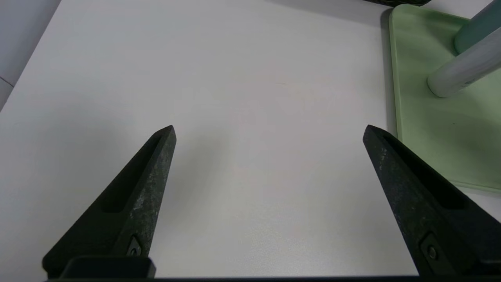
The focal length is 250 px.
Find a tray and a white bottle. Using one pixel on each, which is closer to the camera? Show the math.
Tray: pixel (447, 126), depth ≈ 32.4 cm
White bottle: pixel (477, 62), depth ≈ 28.0 cm
Compare the depths: 28.0 < 32.4
Closer: white bottle
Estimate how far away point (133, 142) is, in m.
0.26
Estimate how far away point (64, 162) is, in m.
0.24
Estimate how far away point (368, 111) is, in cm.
31.6
